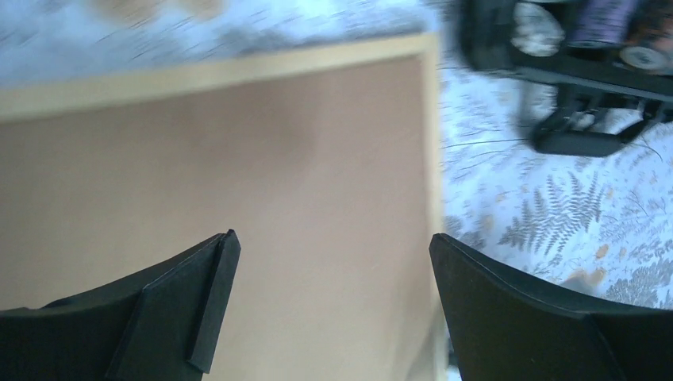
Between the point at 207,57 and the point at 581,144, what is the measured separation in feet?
1.11

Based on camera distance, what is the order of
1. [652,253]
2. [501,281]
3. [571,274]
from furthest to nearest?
[652,253], [571,274], [501,281]

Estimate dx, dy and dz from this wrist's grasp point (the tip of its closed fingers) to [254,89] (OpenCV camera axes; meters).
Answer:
(-0.053, -0.088, 0.075)

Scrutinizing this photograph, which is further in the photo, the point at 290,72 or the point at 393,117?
the point at 393,117

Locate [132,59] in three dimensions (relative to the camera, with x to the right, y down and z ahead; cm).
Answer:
(-11.9, -7.8, 19.6)

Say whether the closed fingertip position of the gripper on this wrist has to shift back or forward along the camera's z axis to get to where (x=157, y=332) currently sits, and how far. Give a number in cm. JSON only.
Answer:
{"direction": "back", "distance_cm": 6.6}

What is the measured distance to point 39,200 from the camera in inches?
7.77

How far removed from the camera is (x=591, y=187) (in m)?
0.39

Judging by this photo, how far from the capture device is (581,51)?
0.837 ft

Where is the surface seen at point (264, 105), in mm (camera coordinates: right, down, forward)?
(-50, -59, 230)

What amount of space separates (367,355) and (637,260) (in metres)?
0.42

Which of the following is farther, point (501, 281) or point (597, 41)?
point (597, 41)

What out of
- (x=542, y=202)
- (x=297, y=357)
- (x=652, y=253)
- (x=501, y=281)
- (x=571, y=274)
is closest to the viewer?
(x=501, y=281)

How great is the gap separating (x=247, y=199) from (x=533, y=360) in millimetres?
205

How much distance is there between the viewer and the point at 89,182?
204 millimetres

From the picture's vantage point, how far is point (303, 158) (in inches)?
9.86

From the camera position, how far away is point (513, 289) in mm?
83

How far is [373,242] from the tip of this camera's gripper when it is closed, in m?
0.15

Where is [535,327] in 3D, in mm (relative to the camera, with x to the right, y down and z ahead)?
(42, 28, 71)

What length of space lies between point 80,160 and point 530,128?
362 mm

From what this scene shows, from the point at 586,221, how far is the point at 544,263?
0.07 metres

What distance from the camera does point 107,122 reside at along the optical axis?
0.20m

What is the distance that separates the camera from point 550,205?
1.210 ft

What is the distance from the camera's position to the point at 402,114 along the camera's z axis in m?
0.27

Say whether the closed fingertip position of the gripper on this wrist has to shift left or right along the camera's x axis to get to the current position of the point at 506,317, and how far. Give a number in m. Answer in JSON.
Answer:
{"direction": "right", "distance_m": 0.044}

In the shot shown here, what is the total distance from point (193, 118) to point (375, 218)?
0.16 meters

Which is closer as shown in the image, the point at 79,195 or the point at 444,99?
the point at 79,195
